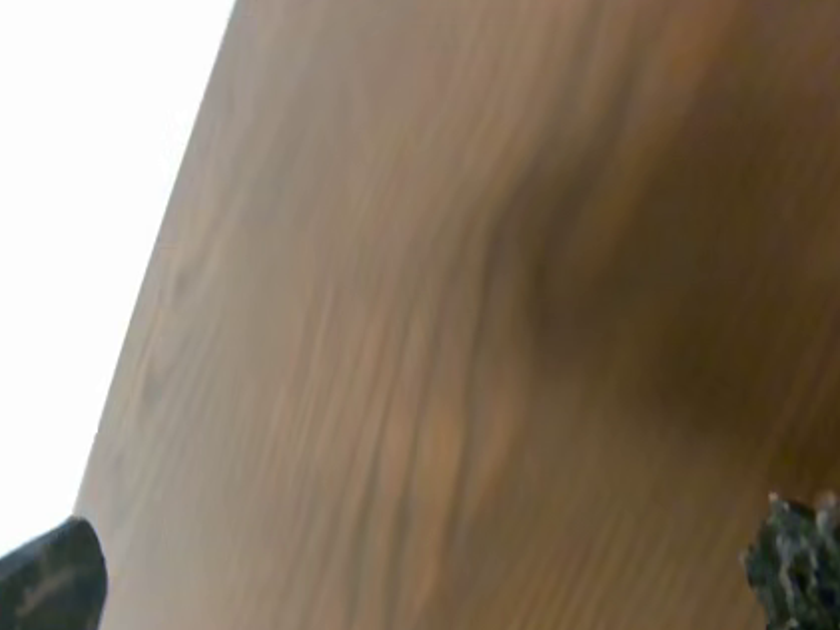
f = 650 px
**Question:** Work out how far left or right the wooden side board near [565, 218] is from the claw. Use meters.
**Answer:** right 0.046

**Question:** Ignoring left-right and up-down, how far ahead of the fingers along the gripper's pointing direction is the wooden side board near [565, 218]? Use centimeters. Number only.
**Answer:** 12.1

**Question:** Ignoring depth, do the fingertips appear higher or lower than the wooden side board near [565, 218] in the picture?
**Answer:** lower

